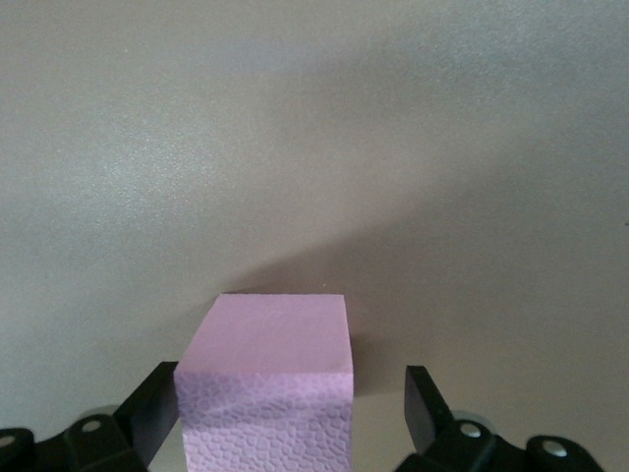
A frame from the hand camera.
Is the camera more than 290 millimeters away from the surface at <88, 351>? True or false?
false
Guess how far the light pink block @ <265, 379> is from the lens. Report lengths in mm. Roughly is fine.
126
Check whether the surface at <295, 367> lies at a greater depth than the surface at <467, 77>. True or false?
false
